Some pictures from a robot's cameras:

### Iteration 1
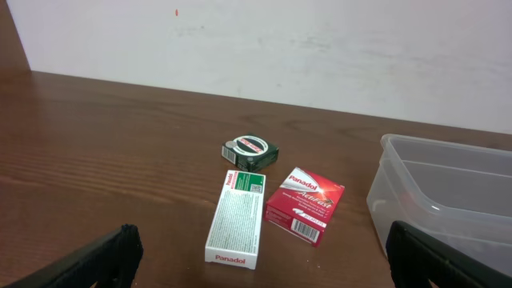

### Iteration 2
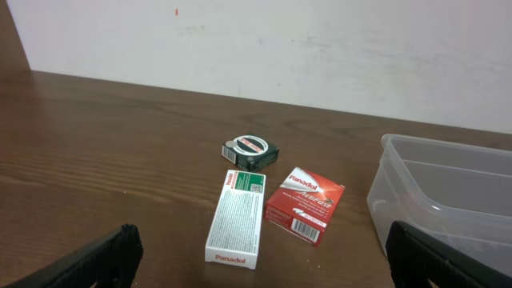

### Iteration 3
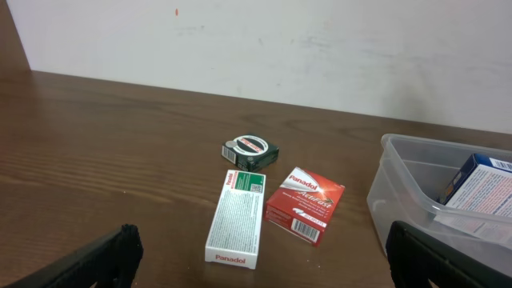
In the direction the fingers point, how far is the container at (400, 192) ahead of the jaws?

14.4 cm

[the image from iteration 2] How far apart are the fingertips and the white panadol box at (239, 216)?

19.0 cm

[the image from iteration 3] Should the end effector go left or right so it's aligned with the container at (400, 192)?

right

